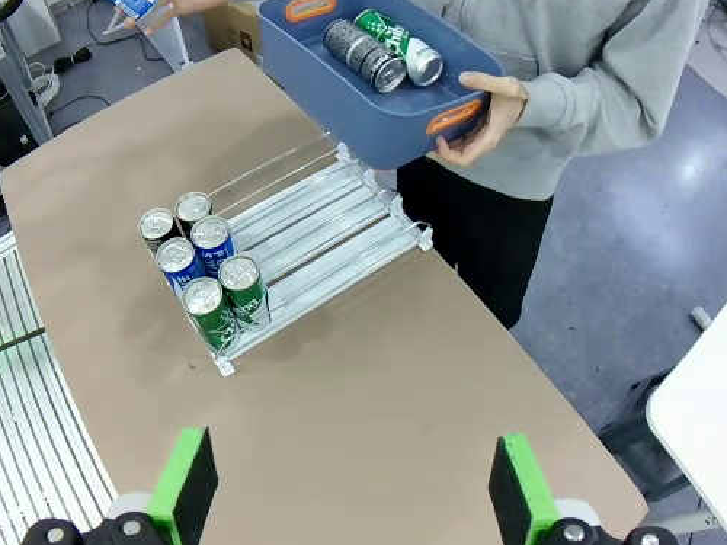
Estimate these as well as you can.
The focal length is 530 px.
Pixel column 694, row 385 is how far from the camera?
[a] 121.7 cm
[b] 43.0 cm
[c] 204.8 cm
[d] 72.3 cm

[d]

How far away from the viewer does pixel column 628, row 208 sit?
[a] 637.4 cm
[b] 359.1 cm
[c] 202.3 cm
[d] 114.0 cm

[c]

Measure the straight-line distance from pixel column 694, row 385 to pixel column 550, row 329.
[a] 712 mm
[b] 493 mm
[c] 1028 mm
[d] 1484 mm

[c]

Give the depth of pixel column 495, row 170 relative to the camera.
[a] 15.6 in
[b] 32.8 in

[b]

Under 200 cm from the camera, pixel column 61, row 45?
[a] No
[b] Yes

[a]

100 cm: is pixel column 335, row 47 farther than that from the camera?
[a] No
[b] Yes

[a]

